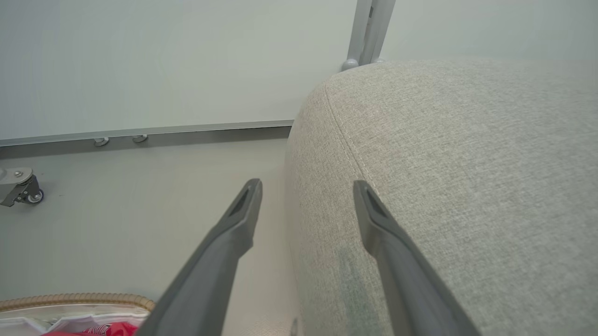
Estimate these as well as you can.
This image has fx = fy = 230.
From where the camera stands, is the spot at column 490, row 199 or the spot at column 145, row 38 closer?
The spot at column 490, row 199.
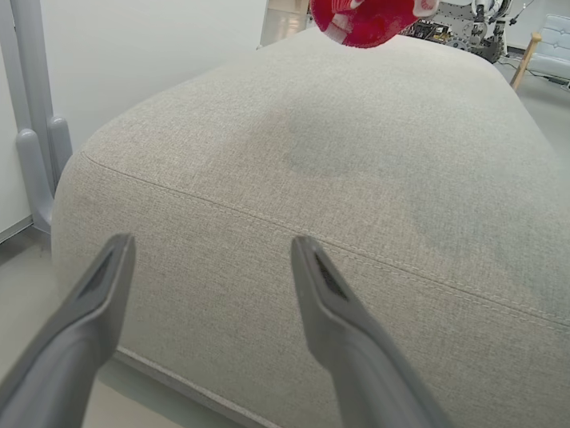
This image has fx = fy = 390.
From where the camera stands, is the spot at column 552, row 226 or the spot at column 544, row 88 closer?
The spot at column 552, row 226.
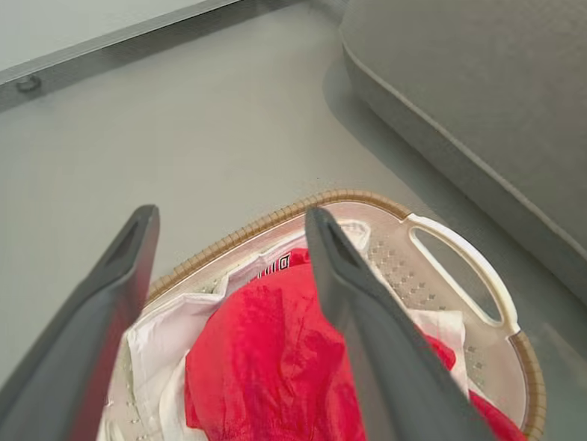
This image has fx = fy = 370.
From where the camera stands, is the spot at column 530, row 152 or the spot at column 66, row 157 closer?
The spot at column 530, row 152.
